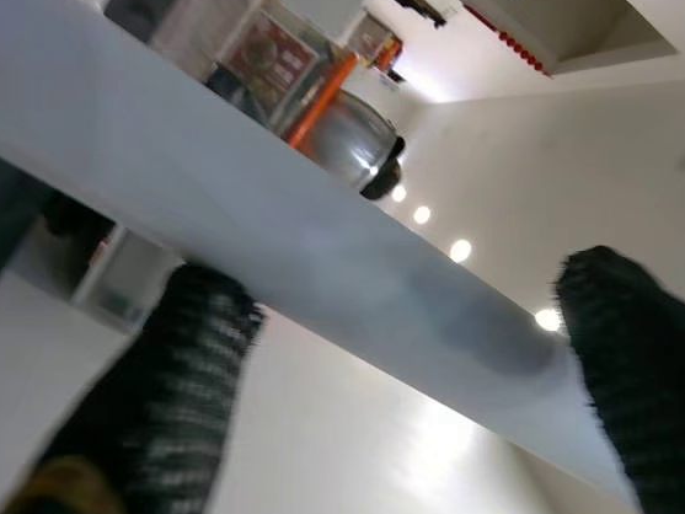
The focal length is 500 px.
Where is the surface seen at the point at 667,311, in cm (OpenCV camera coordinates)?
(4.8, 0.8, 7.3)

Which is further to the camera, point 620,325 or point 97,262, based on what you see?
point 97,262

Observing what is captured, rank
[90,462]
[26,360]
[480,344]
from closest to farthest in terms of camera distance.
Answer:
[90,462], [480,344], [26,360]

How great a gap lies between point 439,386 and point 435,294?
0.019m

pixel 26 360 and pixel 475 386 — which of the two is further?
pixel 26 360

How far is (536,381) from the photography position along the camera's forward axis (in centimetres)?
9.4

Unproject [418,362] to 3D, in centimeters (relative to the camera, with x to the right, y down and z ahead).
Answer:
(1.4, 1.9, 9.2)

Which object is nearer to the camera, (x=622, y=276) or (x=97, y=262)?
(x=622, y=276)

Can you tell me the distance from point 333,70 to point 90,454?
1.262 m

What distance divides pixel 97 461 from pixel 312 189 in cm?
4.9

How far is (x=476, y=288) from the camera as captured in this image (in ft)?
0.317

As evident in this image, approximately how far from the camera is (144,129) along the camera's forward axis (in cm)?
7.5

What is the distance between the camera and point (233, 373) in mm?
76

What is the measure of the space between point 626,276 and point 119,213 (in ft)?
0.299

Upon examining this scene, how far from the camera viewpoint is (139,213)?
89mm

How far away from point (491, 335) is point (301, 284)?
0.118 ft

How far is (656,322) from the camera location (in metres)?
0.072

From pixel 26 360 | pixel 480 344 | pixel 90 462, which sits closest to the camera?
pixel 90 462

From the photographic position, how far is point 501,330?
9.3 cm

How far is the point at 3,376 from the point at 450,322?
0.937 metres

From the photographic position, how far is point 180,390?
0.227 feet

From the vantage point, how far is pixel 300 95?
48.10 inches

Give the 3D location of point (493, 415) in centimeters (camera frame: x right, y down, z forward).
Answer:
(3.0, 3.1, 9.8)
